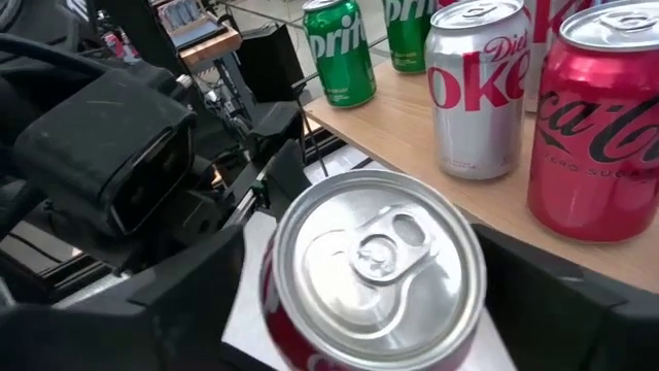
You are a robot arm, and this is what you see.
Query: If the green can at pixel [335, 31] were perfectly sharp in this shot, would any blur on the red Coca-Cola can at pixel [593, 186] come from it being behind the focus or in front of the focus?
Result: in front of the focus
Query: Relative to the red Coca-Cola can at pixel [593, 186], which way, left or right in the camera view, is the gripper's sideways misalignment?
Result: left
Query: Suppose scene points in front of the lens get negative z values. Which object's z is the minimum of the two, the green can at pixel [335, 31] or the red Coca-Cola can at pixel [593, 186]?
Result: the green can
Query: Turn this photo 90° to the right: does the green can at pixel [335, 31] end up below or above the red Coca-Cola can at pixel [593, 186]?
Result: above
